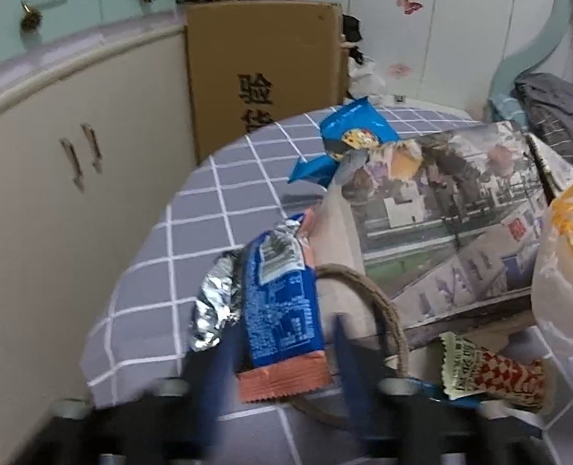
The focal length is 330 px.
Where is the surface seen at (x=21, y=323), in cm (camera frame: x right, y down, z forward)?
(-51.0, 17.2, 46.2)

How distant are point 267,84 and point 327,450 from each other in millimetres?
964

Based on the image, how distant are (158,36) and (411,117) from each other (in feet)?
2.410

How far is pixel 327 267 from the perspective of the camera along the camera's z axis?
138mm

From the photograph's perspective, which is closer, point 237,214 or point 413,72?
point 237,214

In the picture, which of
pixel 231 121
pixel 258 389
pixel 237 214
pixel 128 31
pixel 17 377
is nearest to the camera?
pixel 258 389

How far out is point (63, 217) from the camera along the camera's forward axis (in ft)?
1.860

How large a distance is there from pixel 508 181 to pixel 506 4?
66.41 inches

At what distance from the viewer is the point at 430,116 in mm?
391

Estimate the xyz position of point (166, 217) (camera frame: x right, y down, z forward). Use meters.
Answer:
(-0.082, -0.010, 0.216)

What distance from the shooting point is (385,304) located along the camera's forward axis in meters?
0.132

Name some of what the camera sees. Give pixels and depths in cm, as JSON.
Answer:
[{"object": "red patterned wrapper", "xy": [492, 374], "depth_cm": 11.6}, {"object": "blue snack wrapper", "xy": [281, 306], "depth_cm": 12.3}]

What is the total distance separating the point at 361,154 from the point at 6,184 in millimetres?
571

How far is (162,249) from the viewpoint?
193mm

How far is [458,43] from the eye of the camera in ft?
4.063

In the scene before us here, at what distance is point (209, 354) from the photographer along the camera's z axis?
94 millimetres

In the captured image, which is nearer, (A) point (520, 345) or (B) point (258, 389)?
(B) point (258, 389)

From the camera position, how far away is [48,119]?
0.474 m
